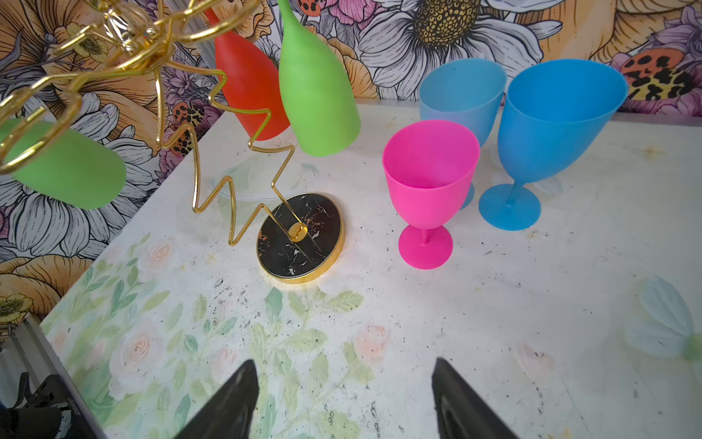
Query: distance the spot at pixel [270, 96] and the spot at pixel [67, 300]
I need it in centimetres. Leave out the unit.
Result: 62.0
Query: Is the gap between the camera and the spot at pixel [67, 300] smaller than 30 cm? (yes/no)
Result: No
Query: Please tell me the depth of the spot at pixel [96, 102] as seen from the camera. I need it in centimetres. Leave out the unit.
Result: 54.2
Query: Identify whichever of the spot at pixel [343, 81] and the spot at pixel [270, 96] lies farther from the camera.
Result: spot at pixel [270, 96]
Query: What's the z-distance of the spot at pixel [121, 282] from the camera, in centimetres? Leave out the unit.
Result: 50.4
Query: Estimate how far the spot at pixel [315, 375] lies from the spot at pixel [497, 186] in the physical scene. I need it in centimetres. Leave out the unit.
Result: 35.9
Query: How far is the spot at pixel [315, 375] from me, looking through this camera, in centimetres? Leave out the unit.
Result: 31.7
